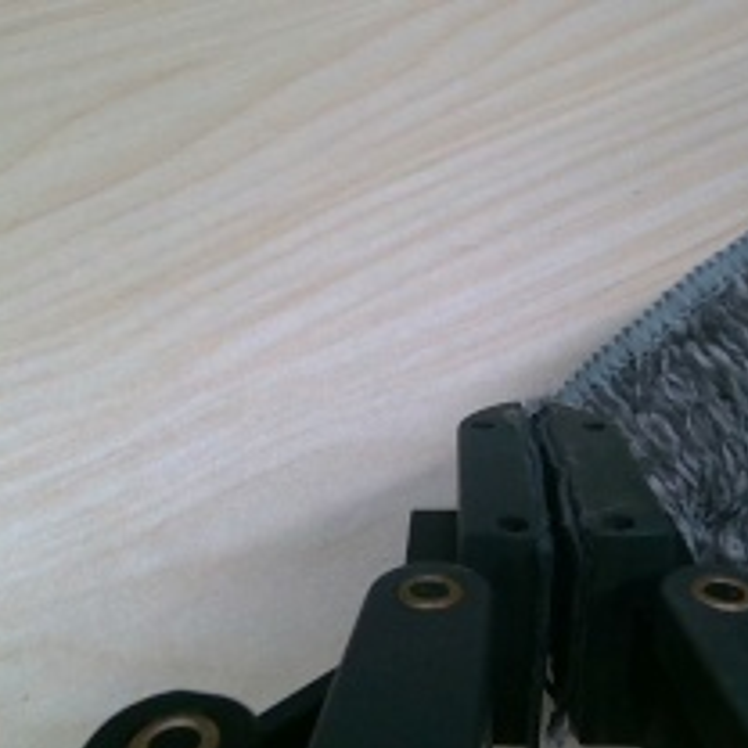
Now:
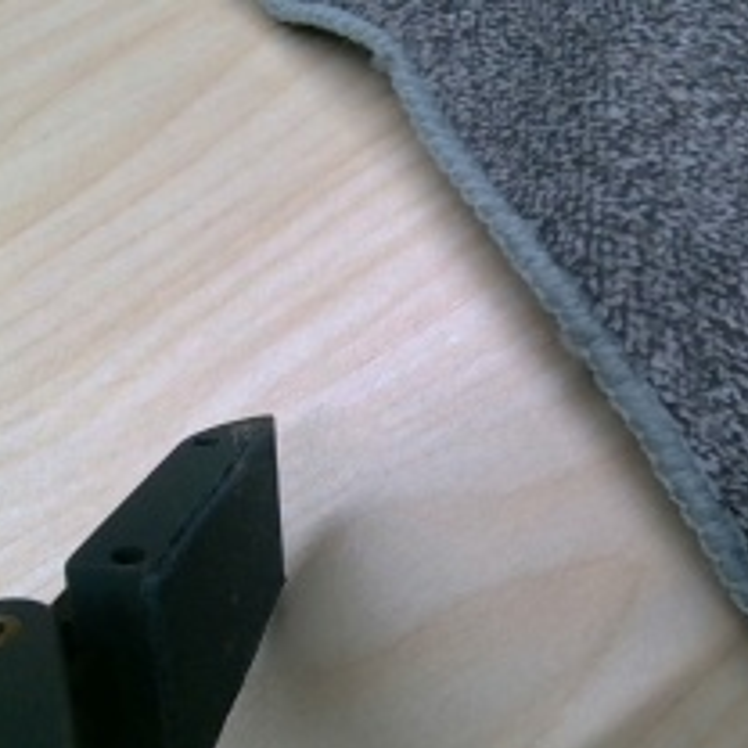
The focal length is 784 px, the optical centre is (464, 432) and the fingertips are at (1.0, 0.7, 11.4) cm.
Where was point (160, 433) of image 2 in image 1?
[172, 373]
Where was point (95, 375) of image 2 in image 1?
[122, 323]
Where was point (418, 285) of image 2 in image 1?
[380, 292]
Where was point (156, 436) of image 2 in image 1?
[169, 375]
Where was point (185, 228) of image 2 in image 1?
[202, 224]
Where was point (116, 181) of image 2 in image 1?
[149, 179]
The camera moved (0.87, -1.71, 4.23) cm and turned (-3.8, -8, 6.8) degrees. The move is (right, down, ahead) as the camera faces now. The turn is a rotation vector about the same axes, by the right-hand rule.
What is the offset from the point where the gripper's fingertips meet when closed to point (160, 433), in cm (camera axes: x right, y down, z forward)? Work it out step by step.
Match in image 1: (172, 373)
Lens distortion: small
Corrected for the turn = (172, 373) rotated by (3.8, 8, -6.8) degrees = (282, 351)
Disparity in x = 282 - 160 = 122 px
Pixels from centre = 282 - 464 = -182 px
Depth = (focal length * move right - pixels from centre * move ahead) / disparity = (784 * 0.87 - (-182) * 4.23) / 122 = (682.08 - (-769.86)) / 122 = 1451.94 / 122 = 11.9 cm
Right of the camera = (x - centre x) * depth / focal length = (160 - 464) * 11.9 / 784 = -4.6 cm
Down from the camera = (y - centre y) * depth / focal length = (433 - 432) * 11.9 / 784 = 0.0 cm
Offset = (right, down, depth) - fingertips = (-4.6, 0.0, 11.9) - (1.0, 0.7, 11.4) = (-5.6, -0.7, 0.5) cm
Would the fingertips close on that exact spot? no
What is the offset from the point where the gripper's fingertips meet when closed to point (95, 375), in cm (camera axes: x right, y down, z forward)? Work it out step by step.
Match in image 1: (122, 323)
Lens distortion: small
Corrected for the turn = (122, 323) rotated by (3.8, 8, -6.8) degrees = (230, 310)
Disparity in x = 230 - 95 = 135 px
Pixels from centre = 230 - 464 = -234 px
Depth = (focal length * move right - pixels from centre * move ahead) / disparity = (784 * 0.87 - (-234) * 4.23) / 135 = (682.08 - (-989.82)) / 135 = 1671.9 / 135 = 12.4 cm
Right of the camera = (x - centre x) * depth / focal length = (95 - 464) * 12.4 / 784 = -5.8 cm
Down from the camera = (y - centre y) * depth / focal length = (375 - 432) * 12.4 / 784 = -0.9 cm
Offset = (right, down, depth) - fingertips = (-5.8, -0.9, 12.4) - (1.0, 0.7, 11.4) = (-6.8, -1.6, 1.0) cm
Would the fingertips close on that exact spot? no
